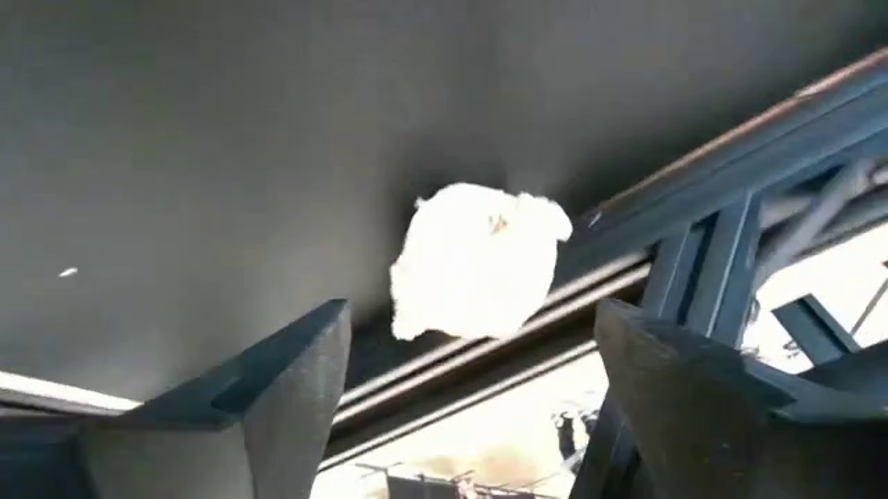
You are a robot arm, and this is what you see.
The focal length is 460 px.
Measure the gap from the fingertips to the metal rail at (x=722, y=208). 9.0 centimeters
